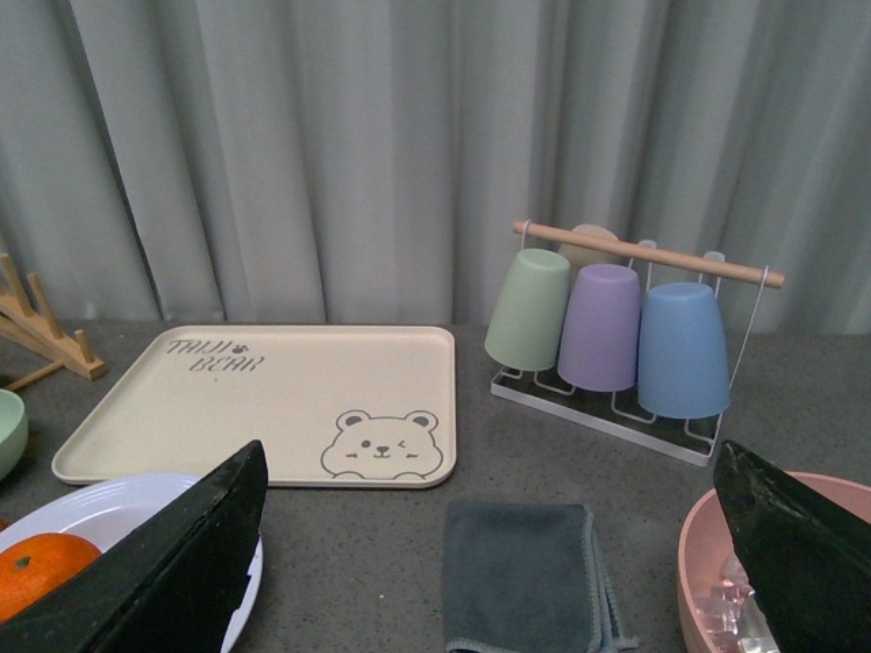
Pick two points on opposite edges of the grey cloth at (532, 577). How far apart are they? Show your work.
Real size ≈ 12.1 cm
Edge pixels: (444, 577), (607, 577)
Apparent size = 607 - 444 = 163 px
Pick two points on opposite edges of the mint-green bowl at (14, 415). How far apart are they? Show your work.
Real size ≈ 7.1 cm
Edge pixels: (14, 393), (14, 465)
Apparent size = 465 - 393 = 72 px
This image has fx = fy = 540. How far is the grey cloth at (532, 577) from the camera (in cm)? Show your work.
Distance from the camera = focal length · real size / apparent size = 540 · 12.1 / 163 = 40.1 cm
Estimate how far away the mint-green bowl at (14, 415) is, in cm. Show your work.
Distance from the camera = focal length · real size / apparent size = 540 · 7.1 / 72 = 53.2 cm
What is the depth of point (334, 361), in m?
0.671
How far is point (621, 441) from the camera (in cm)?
54.0
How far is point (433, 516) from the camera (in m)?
0.461
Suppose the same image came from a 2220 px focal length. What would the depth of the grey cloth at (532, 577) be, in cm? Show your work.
Distance from the camera = focal length · real size / apparent size = 2220 · 12.1 / 163 = 164.8 cm
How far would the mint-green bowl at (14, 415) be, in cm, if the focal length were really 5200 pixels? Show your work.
Distance from the camera = focal length · real size / apparent size = 5200 · 7.1 / 72 = 512.8 cm
